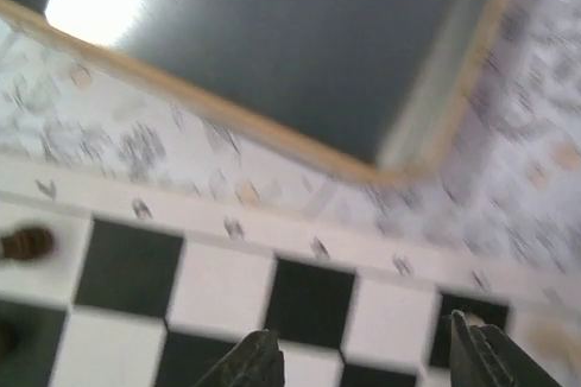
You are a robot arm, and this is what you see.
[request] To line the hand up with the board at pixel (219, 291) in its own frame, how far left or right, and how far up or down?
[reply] 66 mm to the left, then 61 mm down.
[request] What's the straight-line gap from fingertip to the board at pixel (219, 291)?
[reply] About 132 mm.
